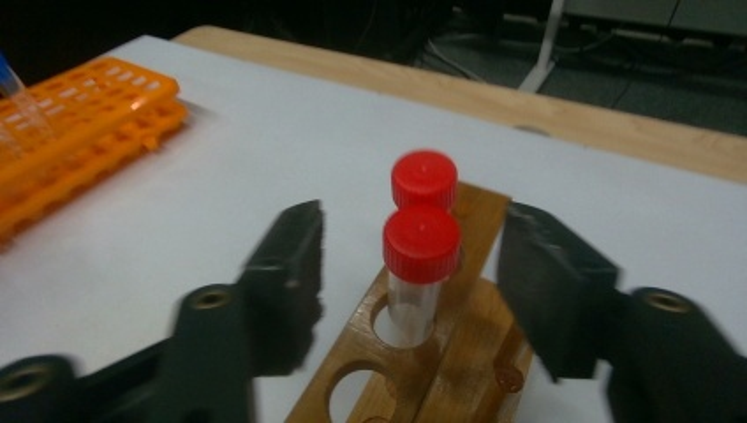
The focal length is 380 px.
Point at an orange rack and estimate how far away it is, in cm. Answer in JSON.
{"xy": [108, 110], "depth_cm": 33.3}
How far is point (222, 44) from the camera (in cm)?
55.7
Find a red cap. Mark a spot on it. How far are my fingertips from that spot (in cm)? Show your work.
Where the fingertips would meet: at (403, 233), depth ≈ 11.2 cm
Red cap: at (421, 228), depth ≈ 10.3 cm
Forward = object depth - fingertip depth = 10.3 - 11.2 = -0.9 cm
Right of the fingertips ≈ 0.4 cm
Down from the fingertips ≈ -0.2 cm
Straight-line distance = √(forward² + right² + down²) = √((-0.9)² + 0.4² + (-0.2)²) = 1.0 cm
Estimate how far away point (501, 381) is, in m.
0.134
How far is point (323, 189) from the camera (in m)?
0.307
